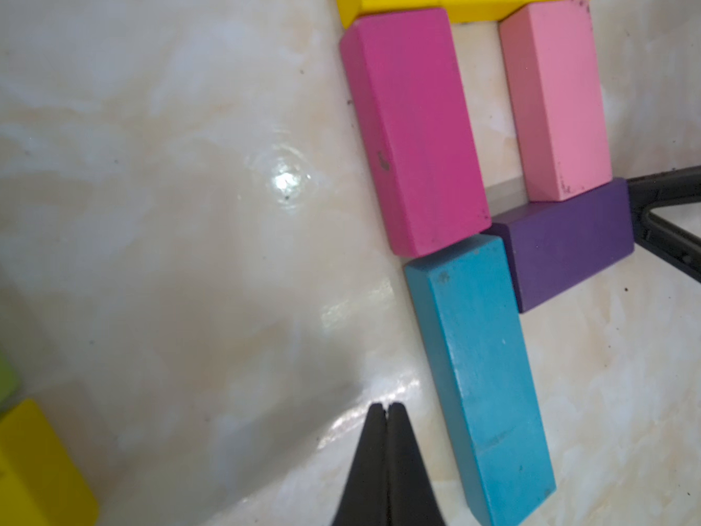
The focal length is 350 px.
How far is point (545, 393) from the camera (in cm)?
13.9
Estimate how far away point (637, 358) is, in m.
0.16
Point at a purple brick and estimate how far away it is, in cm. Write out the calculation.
Position in the image: (565, 238)
Opposite edges: (554, 202), (586, 278)
Apparent size = sqrt((586 - 554)^2 + (278 - 202)^2) = 82 px
Real size ≈ 2.9 cm
Distance = focal length * real size / apparent size = 350 * 2.9 / 82 = 12.4 cm
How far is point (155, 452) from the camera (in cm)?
8.4
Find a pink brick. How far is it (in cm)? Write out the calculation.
Position in the image: (548, 41)
Opposite edges: (512, 107), (600, 93)
Apparent size = sqrt((600 - 512)^2 + (107 - 93)^2) = 89 px
Real size ≈ 3.1 cm
Distance = focal length * real size / apparent size = 350 * 3.1 / 89 = 12.2 cm
